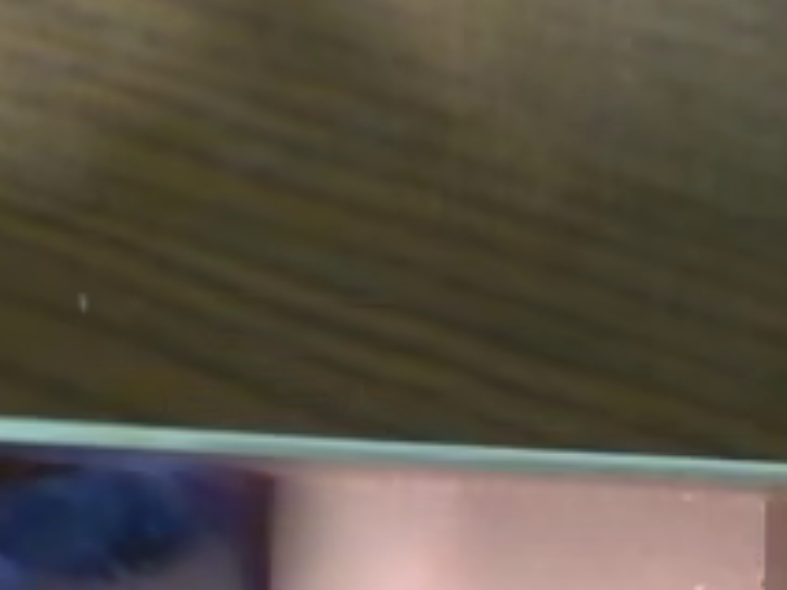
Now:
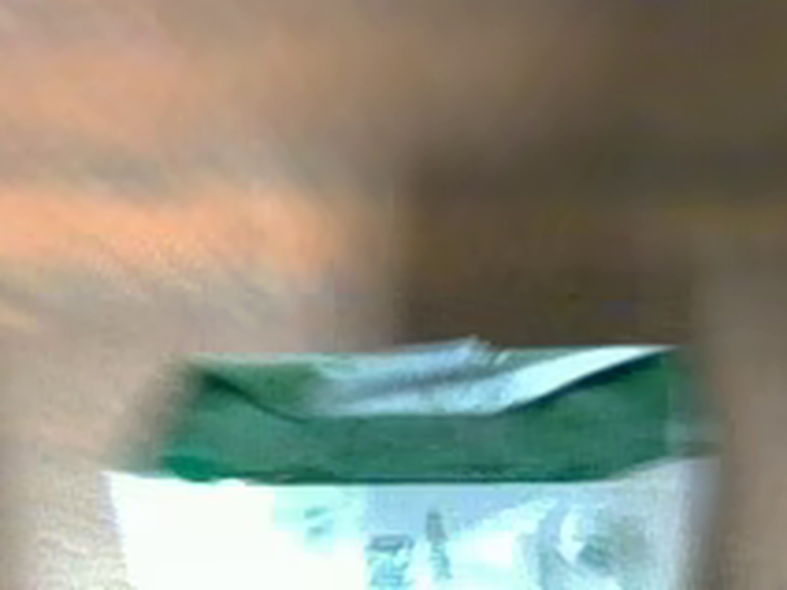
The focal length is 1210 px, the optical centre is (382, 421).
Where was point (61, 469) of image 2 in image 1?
out of view
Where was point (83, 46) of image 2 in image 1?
out of view
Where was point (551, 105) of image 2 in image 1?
out of view
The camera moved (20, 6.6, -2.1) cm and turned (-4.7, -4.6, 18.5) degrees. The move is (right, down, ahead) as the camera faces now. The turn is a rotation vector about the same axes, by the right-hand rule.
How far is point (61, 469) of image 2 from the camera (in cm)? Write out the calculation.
Same point in image 1: out of view, so can't triangulate
Depth by eye ≈ 20.8 cm
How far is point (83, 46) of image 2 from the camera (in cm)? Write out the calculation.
Same point in image 1: out of view, so can't triangulate
Depth by eye ≈ 20.4 cm
